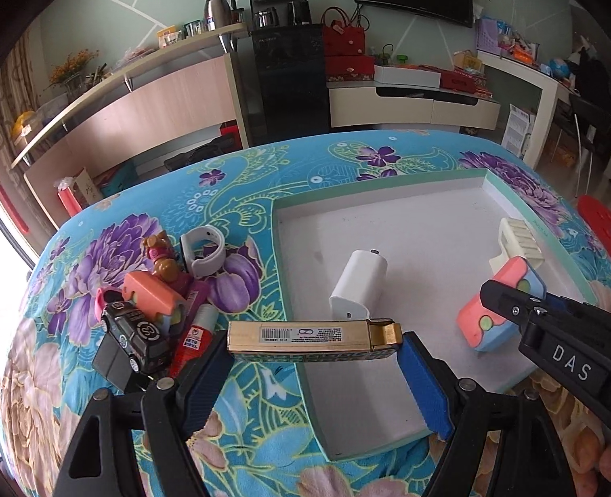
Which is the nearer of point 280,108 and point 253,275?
point 253,275

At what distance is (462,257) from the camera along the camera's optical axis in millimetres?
204

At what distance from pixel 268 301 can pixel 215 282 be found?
0.199 feet

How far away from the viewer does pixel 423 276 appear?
0.196 metres

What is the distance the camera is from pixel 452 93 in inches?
44.14

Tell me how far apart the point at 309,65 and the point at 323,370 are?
1.230 metres

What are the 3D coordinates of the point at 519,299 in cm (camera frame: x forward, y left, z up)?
(9.5, -11.6, -2.5)

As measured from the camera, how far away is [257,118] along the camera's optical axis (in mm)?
1256

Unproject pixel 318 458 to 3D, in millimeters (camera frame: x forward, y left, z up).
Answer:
(114, -7, -130)

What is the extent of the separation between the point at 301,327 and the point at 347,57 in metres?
1.490

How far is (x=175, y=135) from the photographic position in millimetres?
1204

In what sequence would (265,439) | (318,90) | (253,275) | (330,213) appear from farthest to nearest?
(318,90) > (330,213) > (253,275) > (265,439)

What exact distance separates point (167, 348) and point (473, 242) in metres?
0.294

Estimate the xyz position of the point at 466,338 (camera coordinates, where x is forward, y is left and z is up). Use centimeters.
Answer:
(14.3, -11.6, -6.3)

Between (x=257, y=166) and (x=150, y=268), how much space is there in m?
0.203

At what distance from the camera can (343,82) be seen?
1.150m

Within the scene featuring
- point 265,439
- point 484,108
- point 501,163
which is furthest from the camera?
point 484,108

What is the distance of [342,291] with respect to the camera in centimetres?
15.0

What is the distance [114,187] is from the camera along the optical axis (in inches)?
45.88

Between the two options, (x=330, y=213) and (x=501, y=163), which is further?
(x=501, y=163)

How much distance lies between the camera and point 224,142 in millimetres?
1146

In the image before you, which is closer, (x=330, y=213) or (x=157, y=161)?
(x=330, y=213)

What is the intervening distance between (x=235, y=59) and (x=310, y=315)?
3.765 feet
